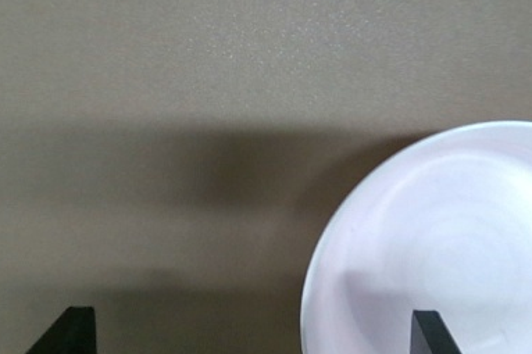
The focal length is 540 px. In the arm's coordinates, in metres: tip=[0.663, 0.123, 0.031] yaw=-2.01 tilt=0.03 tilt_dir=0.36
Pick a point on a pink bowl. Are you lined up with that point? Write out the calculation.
Pink bowl: pixel (507, 265)
Where the gripper would land: (264, 271)
Offset right in the picture: about 0.092 m
Offset up in the picture: about 0.002 m
Picture right, in the arm's axes = (cos(yaw), sin(yaw)) = (cos(-2.01), sin(-2.01)) = (-0.425, -0.905)
Picture up, in the arm's axes = (-sin(yaw), cos(yaw)) = (0.905, -0.425)
Move = offset right * picture right + offset up * picture up = 0.092 * (-0.425, -0.905) + 0.002 * (0.905, -0.425) = (-0.037, -0.084) m
New position = tip + move = (0.663, 0.123) + (-0.037, -0.084) = (0.626, 0.039) m
Distance to move = sqrt((-0.037)^2 + (-0.084)^2) = 0.092 m
Lined up (within 0.02 m)? 0.092 >= 0.02, so no
